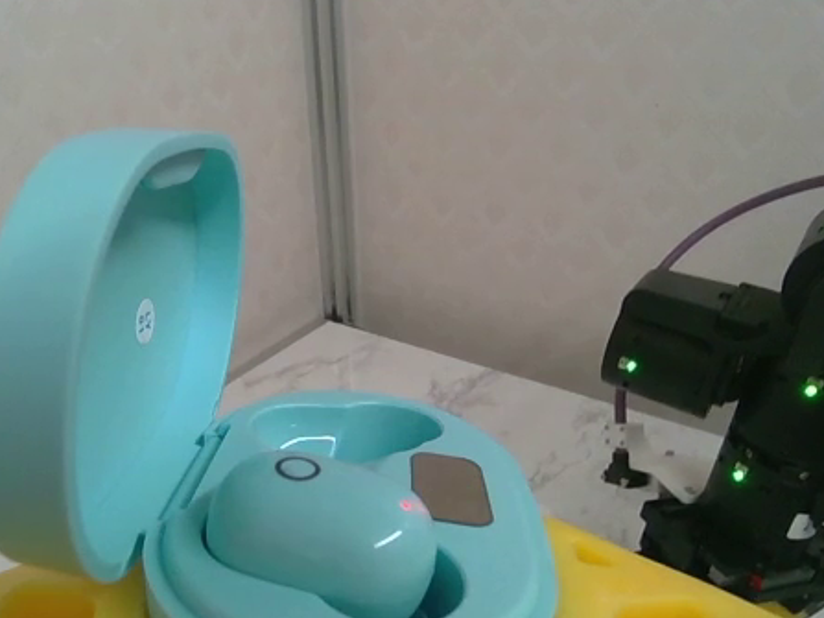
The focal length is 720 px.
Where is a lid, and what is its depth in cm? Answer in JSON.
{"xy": [59, 414], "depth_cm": 5.0}
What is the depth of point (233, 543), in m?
0.06
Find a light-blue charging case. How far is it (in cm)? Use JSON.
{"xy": [96, 447], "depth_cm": 7.3}
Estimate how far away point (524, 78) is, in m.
0.72
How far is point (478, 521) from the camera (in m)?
0.07
